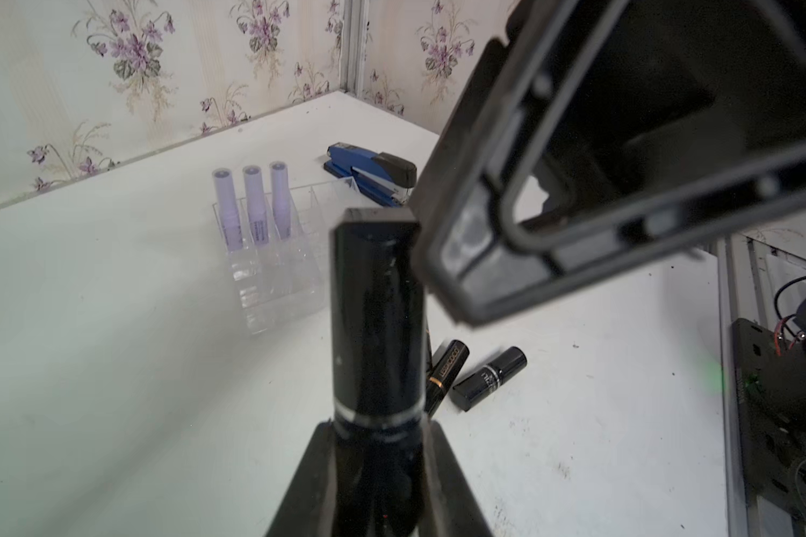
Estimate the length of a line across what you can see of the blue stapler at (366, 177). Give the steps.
True size ≈ 5.6 cm
Edge pixels: (361, 191), (376, 153)
Size in the image = sqrt((376 - 361)^2 + (191 - 153)^2) = 41 px
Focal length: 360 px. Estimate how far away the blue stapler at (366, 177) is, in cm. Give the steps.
Distance = focal length * true size / size in the image = 360 * 5.6 / 41 = 49.2 cm
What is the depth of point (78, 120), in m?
0.472
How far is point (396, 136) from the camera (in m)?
0.658
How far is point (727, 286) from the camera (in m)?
0.464
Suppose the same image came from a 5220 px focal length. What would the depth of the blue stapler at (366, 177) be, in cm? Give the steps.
Distance = focal length * true size / size in the image = 5220 * 5.6 / 41 = 713.0 cm
